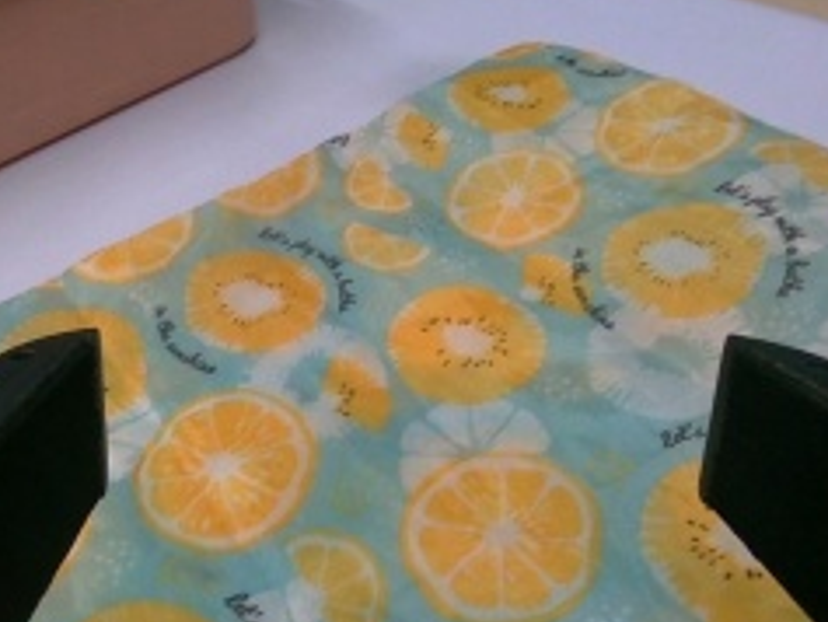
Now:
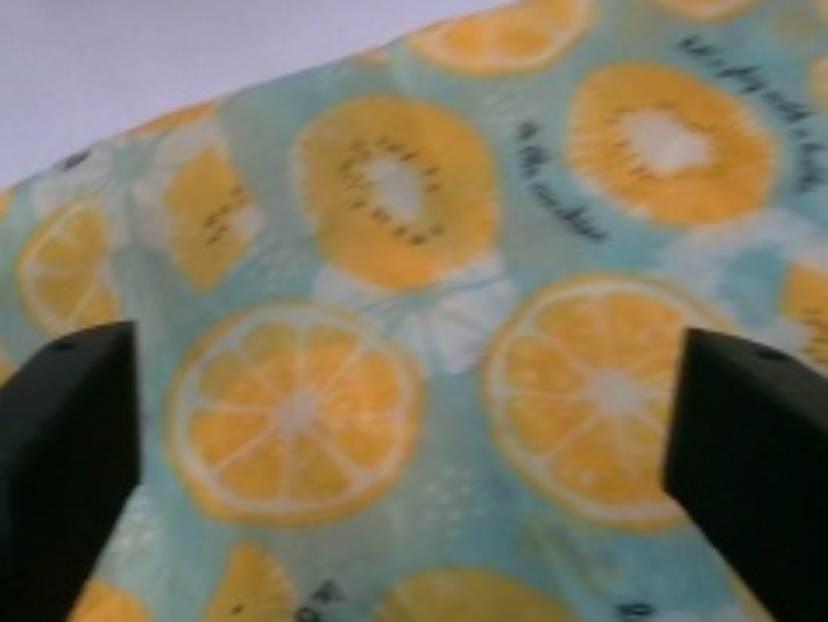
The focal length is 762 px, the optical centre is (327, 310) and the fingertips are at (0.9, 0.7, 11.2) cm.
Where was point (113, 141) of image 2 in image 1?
out of view
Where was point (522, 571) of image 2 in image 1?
[162, 594]
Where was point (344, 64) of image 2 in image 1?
[29, 294]
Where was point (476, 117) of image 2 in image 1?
[126, 309]
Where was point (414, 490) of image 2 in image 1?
[88, 561]
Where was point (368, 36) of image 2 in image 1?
[47, 272]
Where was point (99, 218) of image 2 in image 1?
out of view
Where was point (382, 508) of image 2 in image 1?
[68, 579]
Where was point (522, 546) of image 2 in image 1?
[162, 579]
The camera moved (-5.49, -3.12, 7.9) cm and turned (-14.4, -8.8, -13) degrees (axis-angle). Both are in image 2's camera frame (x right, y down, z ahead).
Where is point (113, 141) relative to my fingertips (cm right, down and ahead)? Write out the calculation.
Match in image 1: out of view, so can't triangulate
Estimated depth ≈ 16.7 cm
Right of the camera = (x - centre x) × depth / focal length = (113 - 327) × 16.7 / 762 = -4.7 cm
Down from the camera = (y - centre y) × depth / focal length = (141 - 310) × 16.7 / 762 = -3.7 cm
Offset = (right, down, depth) - fingertips = (-4.7, -3.7, 16.7) - (0.9, 0.7, 11.2) = (-5.6, -4.4, 5.5) cm
Would the fingertips close on that exact spot? no
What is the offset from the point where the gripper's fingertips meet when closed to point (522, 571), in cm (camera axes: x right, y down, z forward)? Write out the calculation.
Match in image 1: (162, 594)
Lens distortion: small
With the camera's turn undone = (162, 594) rotated by (14.4, 8.8, 13) degrees = (252, 360)
Disparity in x = 252 - 522 = -270 px
Pixels from centre = 252 - 327 = -75 px
Depth = (focal length × move right - pixels from centre × move ahead) / disparity = (762 × (-5.49) - (-75) × 7.9) / (-270) = (-4183.38 - (-592.5)) / (-270) = -3590.88 / (-270) = 13.3 cm
Right of the camera = (x - centre x) × depth / focal length = (522 - 327) × 13.3 / 762 = 3.4 cm
Down from the camera = (y - centre y) × depth / focal length = (571 - 310) × 13.3 / 762 = 4.6 cm
Offset = (right, down, depth) - fingertips = (3.4, 4.6, 13.3) - (0.9, 0.7, 11.2) = (2.5, 3.9, 2.1) cm
Would the fingertips close on that exact spot? no
